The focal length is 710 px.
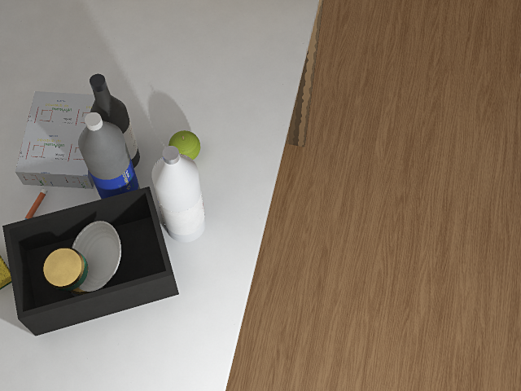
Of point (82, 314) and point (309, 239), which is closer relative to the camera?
point (82, 314)

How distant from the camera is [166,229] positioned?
153.3 cm

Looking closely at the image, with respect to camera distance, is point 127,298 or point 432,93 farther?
point 432,93

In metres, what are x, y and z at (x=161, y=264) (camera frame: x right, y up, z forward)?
(-0.210, -0.146, 1.515)

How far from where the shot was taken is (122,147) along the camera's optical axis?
1.379m

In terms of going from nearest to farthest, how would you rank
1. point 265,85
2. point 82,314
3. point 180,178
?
point 180,178
point 82,314
point 265,85

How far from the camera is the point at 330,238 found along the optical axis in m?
2.368

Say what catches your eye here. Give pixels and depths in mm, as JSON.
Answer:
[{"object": "bowl", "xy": [98, 253], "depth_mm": 1465}, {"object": "bottle", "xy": [107, 157], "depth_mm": 1361}]

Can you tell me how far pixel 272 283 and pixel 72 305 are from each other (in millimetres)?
1020

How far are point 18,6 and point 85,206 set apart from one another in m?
0.686

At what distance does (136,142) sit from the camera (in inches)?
62.52

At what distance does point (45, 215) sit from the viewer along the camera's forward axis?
143.4 centimetres

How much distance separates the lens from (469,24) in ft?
9.088

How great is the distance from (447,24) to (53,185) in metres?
1.791

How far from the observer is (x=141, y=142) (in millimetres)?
1650

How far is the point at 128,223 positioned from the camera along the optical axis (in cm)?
155.6

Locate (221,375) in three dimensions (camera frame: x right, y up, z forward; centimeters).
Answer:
(-7.8, -35.6, 141.5)

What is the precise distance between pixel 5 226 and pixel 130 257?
10.27 inches
